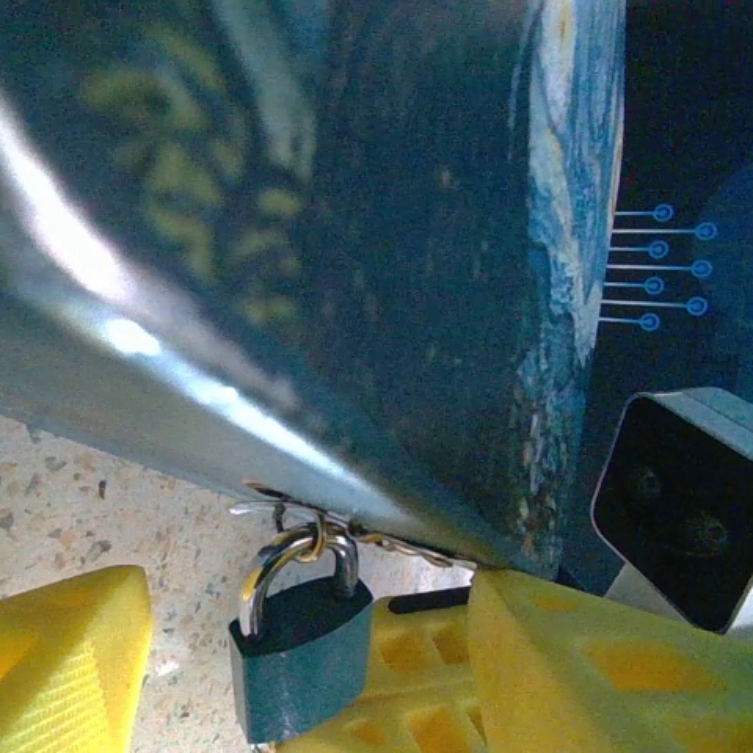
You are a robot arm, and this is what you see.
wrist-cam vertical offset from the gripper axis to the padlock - 1.2 centimetres down.
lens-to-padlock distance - 10.1 centimetres.
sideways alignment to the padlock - 0.1 centimetres left.
